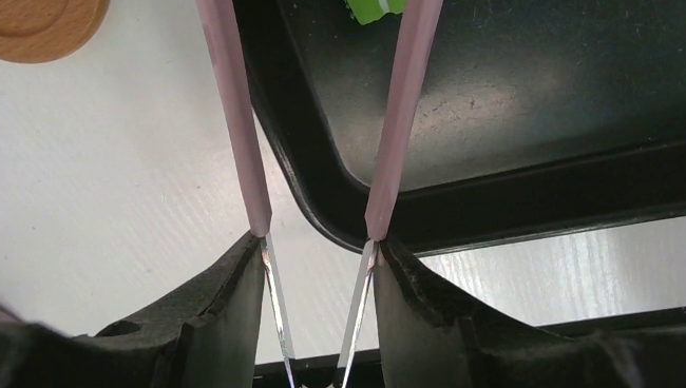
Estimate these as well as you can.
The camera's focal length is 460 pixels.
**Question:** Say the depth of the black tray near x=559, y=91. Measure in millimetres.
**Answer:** approx. 165 mm

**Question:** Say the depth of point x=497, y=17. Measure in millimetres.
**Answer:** approx. 152 mm

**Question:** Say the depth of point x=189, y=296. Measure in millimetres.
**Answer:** approx. 88 mm

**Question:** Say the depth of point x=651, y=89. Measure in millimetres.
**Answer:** approx. 162 mm

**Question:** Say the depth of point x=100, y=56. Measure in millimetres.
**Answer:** approx. 174 mm

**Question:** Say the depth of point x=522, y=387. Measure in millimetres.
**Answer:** approx. 47 mm

